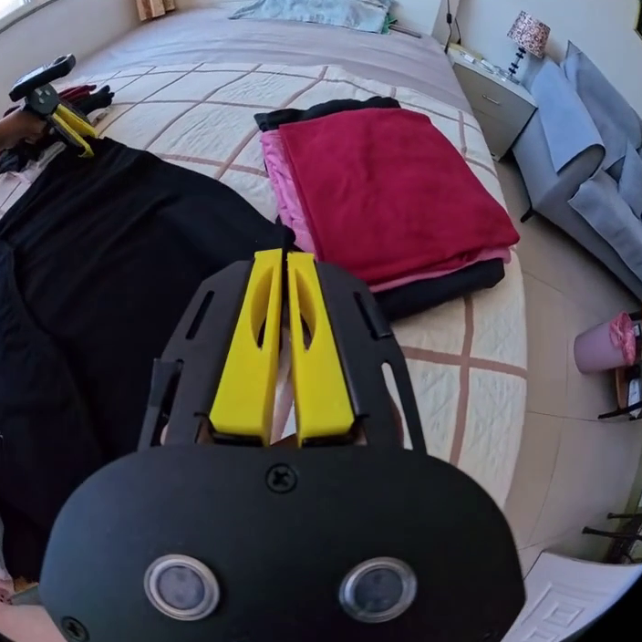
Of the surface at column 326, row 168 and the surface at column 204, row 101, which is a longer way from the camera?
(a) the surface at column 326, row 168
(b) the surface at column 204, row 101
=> (b)
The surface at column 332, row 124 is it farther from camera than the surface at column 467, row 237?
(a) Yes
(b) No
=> (a)
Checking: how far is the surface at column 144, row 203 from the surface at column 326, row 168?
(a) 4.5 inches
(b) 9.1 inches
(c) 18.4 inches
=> (b)
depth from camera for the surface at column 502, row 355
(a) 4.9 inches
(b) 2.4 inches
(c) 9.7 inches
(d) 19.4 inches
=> (c)
